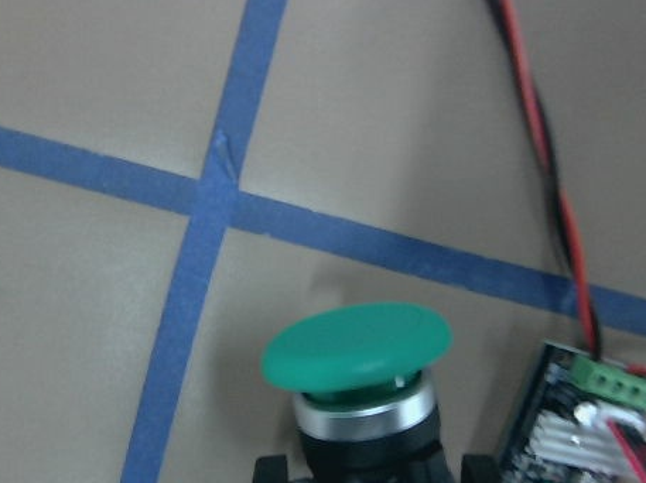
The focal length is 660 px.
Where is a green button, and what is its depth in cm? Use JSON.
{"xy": [363, 345], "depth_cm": 13.5}
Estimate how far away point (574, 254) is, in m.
0.172
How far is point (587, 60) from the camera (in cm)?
17.2
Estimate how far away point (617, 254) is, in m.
0.177
